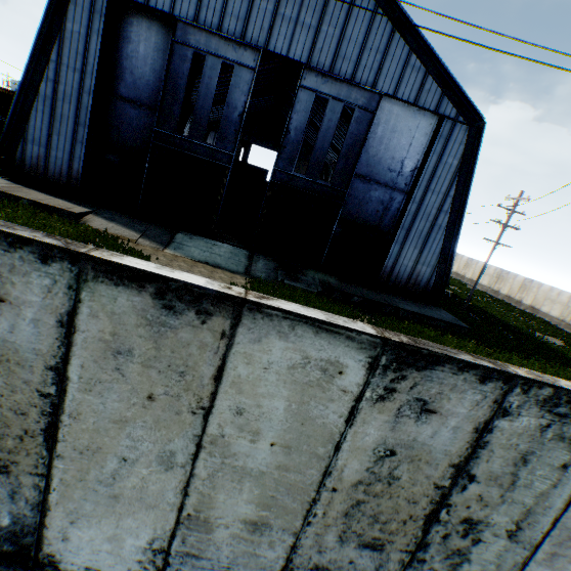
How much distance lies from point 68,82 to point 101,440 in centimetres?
2110

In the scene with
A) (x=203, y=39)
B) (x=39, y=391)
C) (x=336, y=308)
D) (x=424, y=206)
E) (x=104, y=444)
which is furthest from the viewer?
(x=424, y=206)

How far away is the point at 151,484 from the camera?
3036mm

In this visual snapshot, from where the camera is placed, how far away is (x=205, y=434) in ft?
9.55

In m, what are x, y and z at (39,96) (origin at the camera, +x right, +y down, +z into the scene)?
(-13.33, -10.22, 16.85)

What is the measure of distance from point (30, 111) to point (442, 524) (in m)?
23.7

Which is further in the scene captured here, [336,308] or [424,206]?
[424,206]

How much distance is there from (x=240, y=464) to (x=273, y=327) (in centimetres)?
139

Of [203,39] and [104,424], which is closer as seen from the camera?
[104,424]

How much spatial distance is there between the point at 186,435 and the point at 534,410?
3123mm

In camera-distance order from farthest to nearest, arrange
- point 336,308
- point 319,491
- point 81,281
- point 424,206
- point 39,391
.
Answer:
point 424,206
point 336,308
point 319,491
point 39,391
point 81,281

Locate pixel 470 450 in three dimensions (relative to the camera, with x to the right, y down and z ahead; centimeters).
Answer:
(171, 153, 317)

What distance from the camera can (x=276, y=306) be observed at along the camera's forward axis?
2.61 meters

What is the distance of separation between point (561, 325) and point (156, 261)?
39.4 m

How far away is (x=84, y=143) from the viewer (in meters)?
17.7

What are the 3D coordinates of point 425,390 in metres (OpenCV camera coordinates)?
(1.21, 0.91, 2.94)

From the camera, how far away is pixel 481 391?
298 centimetres

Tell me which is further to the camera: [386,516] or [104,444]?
[386,516]

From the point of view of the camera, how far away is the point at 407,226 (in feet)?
67.5

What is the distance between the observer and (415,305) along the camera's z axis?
2027cm

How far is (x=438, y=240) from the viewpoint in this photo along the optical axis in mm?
20992

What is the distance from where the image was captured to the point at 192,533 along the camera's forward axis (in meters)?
3.25

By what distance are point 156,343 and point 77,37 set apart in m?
21.4
